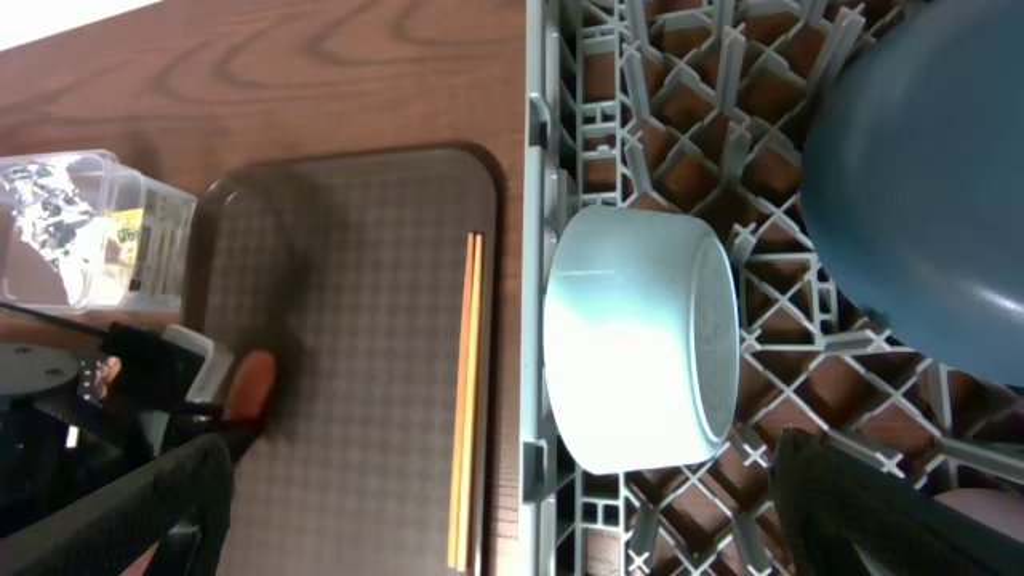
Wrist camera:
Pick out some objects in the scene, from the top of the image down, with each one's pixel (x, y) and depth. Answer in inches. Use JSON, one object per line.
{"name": "white dish rack", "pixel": [701, 108], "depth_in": 13.9}
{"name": "clear plastic container", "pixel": [80, 231], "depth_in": 17.7}
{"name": "gray tray", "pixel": [349, 272], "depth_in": 16.9}
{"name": "light blue cup", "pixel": [640, 348], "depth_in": 7.0}

